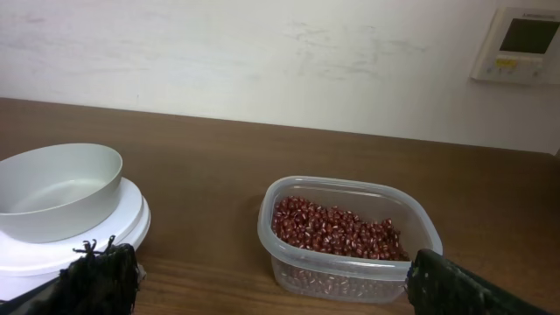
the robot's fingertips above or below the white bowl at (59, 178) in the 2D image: below
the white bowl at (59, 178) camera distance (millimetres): 316
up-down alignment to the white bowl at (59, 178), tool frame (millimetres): down 82
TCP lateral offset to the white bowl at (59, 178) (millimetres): left 247
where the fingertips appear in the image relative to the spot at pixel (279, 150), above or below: below
